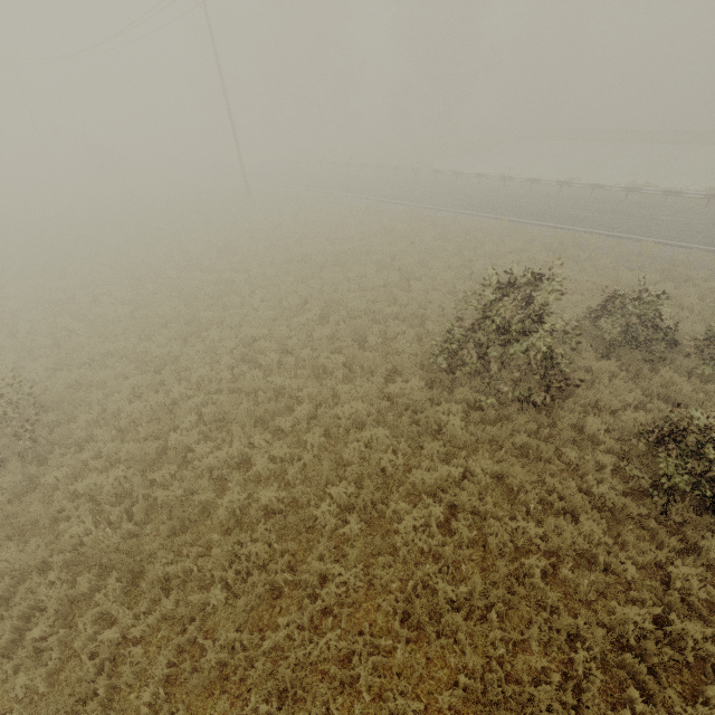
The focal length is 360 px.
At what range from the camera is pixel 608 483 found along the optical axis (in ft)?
23.6

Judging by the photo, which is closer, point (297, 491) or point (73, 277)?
point (297, 491)

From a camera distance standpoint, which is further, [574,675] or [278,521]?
[278,521]

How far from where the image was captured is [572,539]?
6438 mm

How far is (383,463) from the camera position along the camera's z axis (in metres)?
7.63

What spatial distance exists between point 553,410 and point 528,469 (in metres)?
2.15

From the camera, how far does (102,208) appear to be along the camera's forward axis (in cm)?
2745

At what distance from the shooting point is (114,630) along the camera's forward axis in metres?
5.88

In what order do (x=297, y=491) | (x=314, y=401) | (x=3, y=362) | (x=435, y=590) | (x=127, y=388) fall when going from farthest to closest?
1. (x=3, y=362)
2. (x=127, y=388)
3. (x=314, y=401)
4. (x=297, y=491)
5. (x=435, y=590)

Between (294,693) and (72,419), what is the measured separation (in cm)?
792

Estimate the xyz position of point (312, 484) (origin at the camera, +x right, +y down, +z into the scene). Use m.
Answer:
(-0.99, 2.76, 7.79)

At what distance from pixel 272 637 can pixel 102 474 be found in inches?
207

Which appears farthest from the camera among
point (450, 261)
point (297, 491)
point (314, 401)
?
point (450, 261)

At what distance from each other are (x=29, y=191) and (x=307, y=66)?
33.5 metres

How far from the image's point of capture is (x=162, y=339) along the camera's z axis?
12.1 m

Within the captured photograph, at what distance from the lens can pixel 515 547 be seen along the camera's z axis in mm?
6582

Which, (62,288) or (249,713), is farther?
(62,288)

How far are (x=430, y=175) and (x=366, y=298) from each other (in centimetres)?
2412
